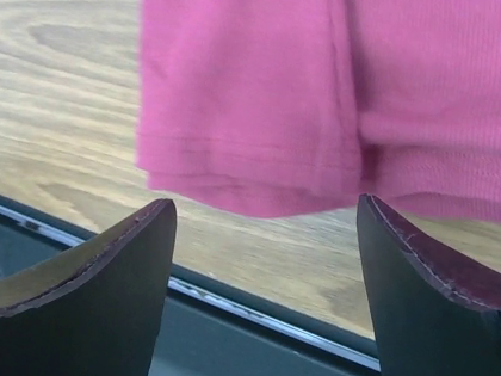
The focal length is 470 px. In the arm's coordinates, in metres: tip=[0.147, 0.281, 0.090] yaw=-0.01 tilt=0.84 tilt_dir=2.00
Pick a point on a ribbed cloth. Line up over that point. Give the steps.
Ribbed cloth: pixel (426, 35)
Spot straight below the gripper: (329, 176)
Offset right in the picture ≈ 0.038 m
Offset up in the picture ≈ 0.057 m
Picture right, in the arm's axes = (cos(yaw), sin(yaw)) = (cos(-0.01), sin(-0.01)) = (1.000, -0.010)
Picture up, in the arm's axes = (-sin(yaw), cos(yaw)) = (0.010, 1.000)
Move = offset right * picture right + offset up * picture up = 0.038 * (1.000, -0.010) + 0.057 * (0.010, 1.000) = (0.039, 0.057) m
New position = tip + move = (0.147, 0.281) + (0.039, 0.057) = (0.186, 0.338) m
Length of the move = sqrt(0.039^2 + 0.057^2) = 0.069 m
Already lined up (within 0.02 m)? 0.069 >= 0.02, so no
